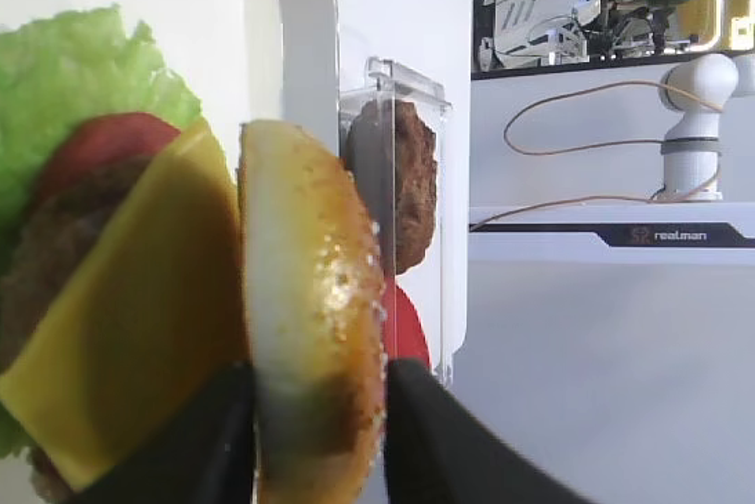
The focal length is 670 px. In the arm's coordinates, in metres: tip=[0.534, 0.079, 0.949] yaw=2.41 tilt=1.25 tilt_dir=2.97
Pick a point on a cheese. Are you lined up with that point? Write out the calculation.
Cheese: at (135, 312)
Going straight down, the gripper lands at: (21, 429)
Offset right in the image ~ -0.004 m
Offset up in the image ~ 0.023 m
Image right, in the arm's axes = (cos(yaw), sin(yaw)) = (cos(2.41), sin(2.41)) = (-0.744, 0.668)
Image up, in the arm's axes = (-sin(yaw), cos(yaw)) = (-0.668, -0.744)
Move = offset right * image right + offset up * image up = -0.004 * (-0.744, 0.668) + 0.023 * (-0.668, -0.744) = (-0.012, -0.020) m
Goal = tip + move = (0.534, 0.079) + (-0.012, -0.020) = (0.522, 0.059) m
Length of the move = sqrt((-0.012)**2 + (-0.020)**2) = 0.023 m
Lined up (within 0.02 m)? 0.023 >= 0.02, so no
